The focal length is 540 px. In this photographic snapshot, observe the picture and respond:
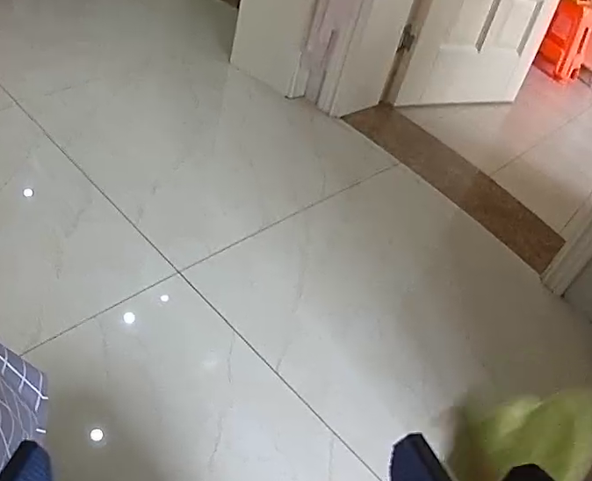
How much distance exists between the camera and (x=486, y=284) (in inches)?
50.97

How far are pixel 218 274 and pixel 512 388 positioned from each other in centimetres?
67.8

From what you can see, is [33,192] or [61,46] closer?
[33,192]

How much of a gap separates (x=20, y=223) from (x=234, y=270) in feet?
1.563

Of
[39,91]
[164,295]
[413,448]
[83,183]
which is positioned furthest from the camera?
[39,91]

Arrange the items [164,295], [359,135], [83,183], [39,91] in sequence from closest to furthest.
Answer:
1. [164,295]
2. [83,183]
3. [39,91]
4. [359,135]

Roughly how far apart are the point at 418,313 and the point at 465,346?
12.7 cm

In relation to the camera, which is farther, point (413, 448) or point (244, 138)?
point (244, 138)

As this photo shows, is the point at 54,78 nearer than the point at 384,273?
No

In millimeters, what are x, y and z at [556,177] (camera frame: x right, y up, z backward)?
(981, 256, -1856)

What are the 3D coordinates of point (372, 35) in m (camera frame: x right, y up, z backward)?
(0.241, 0.612, -1.530)

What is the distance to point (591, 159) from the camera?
6.909 feet

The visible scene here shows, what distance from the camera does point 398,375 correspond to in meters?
1.025

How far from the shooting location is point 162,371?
0.899 metres

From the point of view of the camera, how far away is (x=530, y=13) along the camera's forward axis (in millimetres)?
1867

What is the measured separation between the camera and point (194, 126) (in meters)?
1.455

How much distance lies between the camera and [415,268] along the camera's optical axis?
125.7 centimetres

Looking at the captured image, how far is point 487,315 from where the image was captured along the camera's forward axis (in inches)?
47.87

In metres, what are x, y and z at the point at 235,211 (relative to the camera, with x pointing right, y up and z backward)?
(-0.138, 0.067, -1.243)

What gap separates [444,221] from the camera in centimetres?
143.1

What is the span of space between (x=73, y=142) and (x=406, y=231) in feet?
2.876

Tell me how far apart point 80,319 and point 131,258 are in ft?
0.599

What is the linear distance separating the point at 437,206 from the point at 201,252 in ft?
2.297
